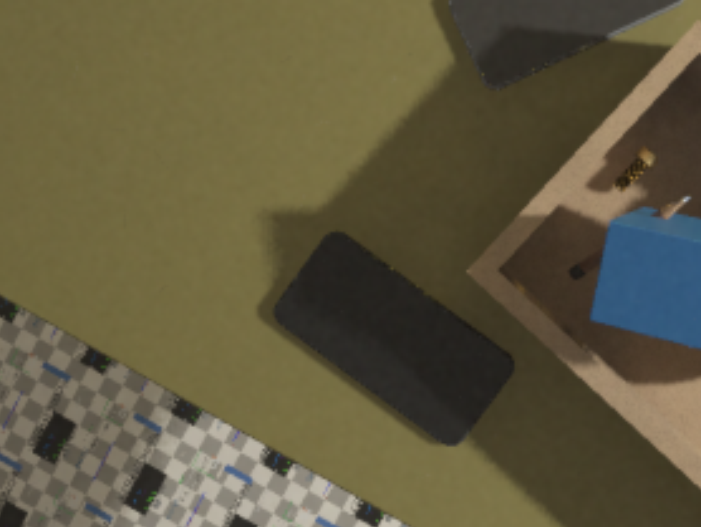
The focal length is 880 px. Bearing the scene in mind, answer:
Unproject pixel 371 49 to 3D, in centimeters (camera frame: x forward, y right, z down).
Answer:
(60.1, 1.6, -14.4)

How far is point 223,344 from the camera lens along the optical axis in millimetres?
629

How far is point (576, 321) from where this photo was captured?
1.894 feet

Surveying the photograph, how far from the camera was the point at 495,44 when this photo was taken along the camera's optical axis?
22.69 inches

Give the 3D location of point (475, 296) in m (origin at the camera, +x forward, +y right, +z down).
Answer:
(0.593, 0.085, 0.022)

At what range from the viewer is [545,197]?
1.668 ft

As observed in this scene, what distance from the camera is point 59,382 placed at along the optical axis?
1.54 metres

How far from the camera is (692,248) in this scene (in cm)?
43.6

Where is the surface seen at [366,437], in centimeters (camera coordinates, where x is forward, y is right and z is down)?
(61.2, 1.3, 12.0)

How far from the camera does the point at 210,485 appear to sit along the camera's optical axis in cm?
149.3

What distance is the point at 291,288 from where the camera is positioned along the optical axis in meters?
0.61

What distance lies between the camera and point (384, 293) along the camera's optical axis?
59.7 cm
